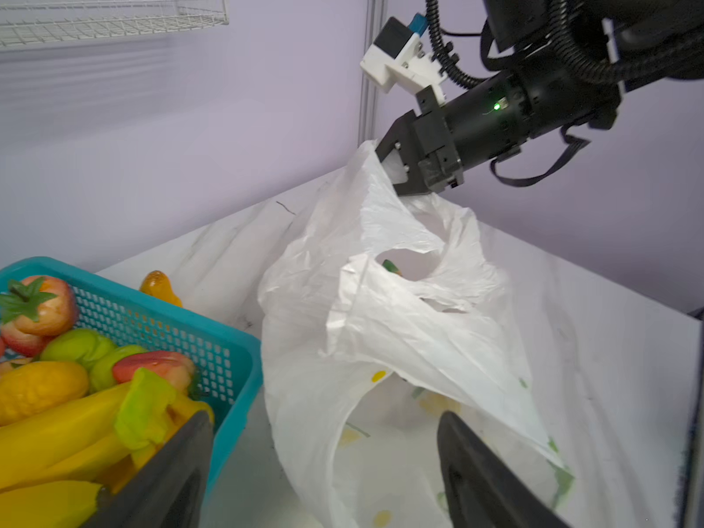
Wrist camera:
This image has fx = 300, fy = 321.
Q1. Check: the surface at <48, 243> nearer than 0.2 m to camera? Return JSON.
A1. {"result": false}

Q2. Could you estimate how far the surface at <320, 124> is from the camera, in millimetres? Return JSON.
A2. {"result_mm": 707}

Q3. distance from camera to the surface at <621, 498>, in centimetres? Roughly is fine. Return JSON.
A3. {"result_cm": 31}

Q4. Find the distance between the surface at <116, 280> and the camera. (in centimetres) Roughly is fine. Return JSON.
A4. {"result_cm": 45}

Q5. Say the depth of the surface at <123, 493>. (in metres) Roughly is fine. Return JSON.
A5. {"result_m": 0.06}

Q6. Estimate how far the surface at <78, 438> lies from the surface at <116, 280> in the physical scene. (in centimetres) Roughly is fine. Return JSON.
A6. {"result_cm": 32}

